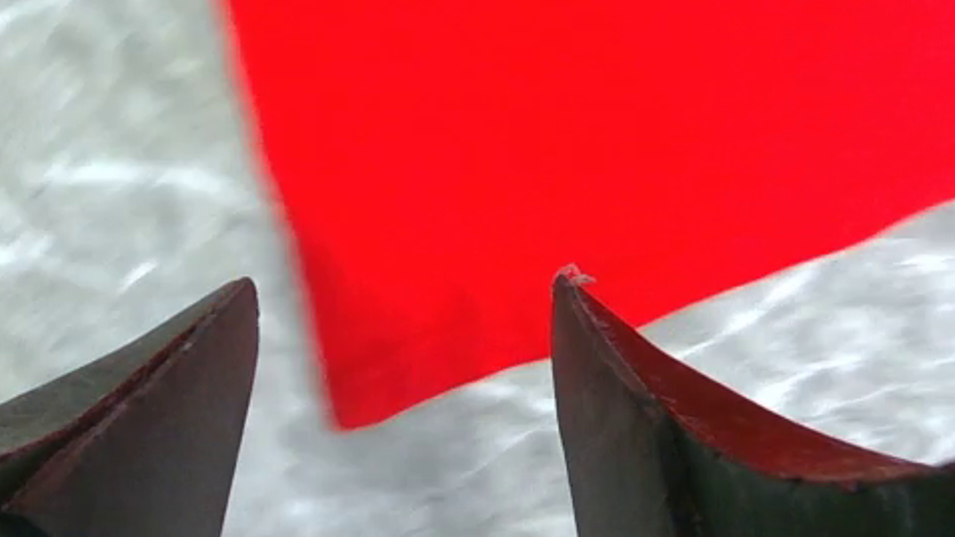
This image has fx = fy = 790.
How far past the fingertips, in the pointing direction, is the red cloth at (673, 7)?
0.09 m along the approach axis.
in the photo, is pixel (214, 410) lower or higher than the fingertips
In the photo, pixel (214, 410) appears lower than the fingertips.
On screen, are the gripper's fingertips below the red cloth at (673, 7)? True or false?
True.
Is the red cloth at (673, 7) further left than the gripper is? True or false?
false
